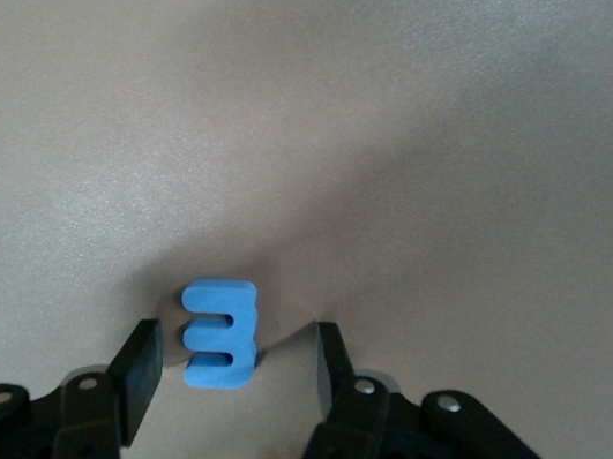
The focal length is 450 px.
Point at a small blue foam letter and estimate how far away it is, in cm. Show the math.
Pixel: (222, 338)
Edge pixels: (219, 279), (219, 388)
Apparent size = 388 - 279 = 109 px
True size ~ 3.8 cm
Distance = focal length * true size / apparent size = 450 * 3.8 / 109 = 15.7 cm
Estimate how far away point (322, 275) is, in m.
0.15
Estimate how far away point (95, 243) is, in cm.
15.5
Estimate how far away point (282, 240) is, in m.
0.15
